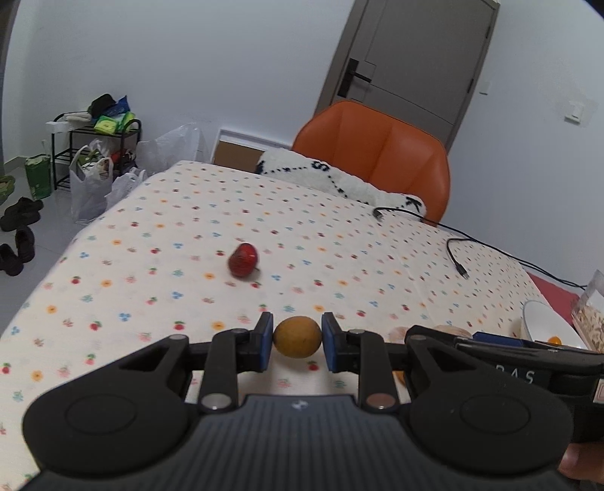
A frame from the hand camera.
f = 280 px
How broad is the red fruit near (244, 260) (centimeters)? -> 2cm
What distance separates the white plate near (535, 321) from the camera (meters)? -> 0.26m
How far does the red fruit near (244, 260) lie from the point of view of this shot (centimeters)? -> 21cm
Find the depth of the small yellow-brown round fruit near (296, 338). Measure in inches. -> 5in
